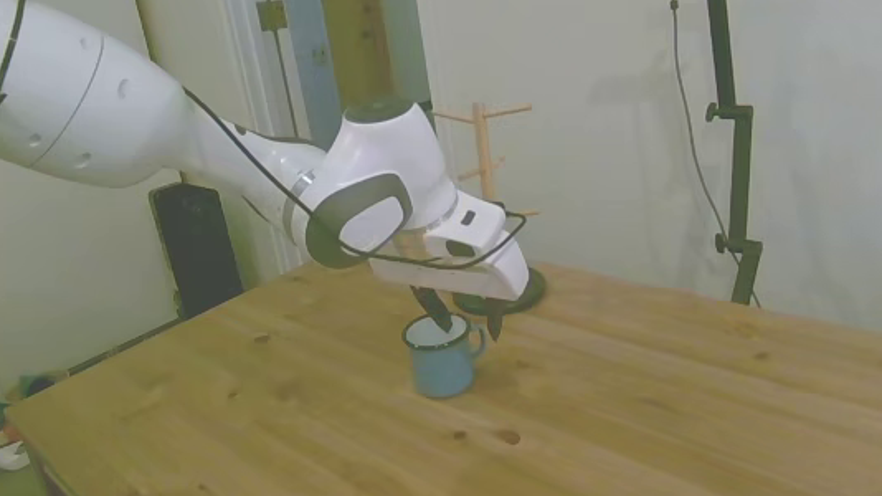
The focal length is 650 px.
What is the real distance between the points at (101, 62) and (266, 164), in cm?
23.7
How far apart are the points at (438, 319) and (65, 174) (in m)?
0.480
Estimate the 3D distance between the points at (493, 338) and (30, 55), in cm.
56.9
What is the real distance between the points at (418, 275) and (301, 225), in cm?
20.9
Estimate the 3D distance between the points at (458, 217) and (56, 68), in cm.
39.1
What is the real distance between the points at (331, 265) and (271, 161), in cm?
13.3
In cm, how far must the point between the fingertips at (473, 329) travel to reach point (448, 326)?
3.2
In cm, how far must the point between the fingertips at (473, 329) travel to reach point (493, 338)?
3.8
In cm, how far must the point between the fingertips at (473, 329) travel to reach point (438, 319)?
4.6
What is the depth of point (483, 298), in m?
0.756
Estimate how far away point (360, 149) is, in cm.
61.3
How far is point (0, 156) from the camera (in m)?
0.436
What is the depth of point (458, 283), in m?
0.745
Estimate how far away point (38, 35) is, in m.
0.419
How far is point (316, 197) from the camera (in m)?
0.596
